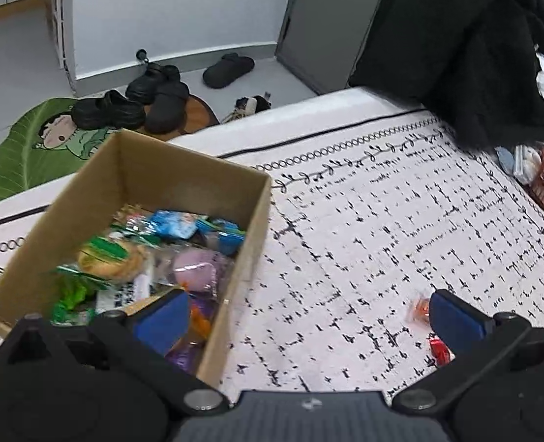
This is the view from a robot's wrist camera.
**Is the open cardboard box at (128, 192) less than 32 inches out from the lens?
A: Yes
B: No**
A: Yes

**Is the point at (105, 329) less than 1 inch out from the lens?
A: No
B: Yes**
A: No

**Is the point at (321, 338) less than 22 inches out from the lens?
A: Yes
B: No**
A: Yes

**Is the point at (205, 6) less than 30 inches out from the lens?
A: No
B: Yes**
A: No

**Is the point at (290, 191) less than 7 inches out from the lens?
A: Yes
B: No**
B: No

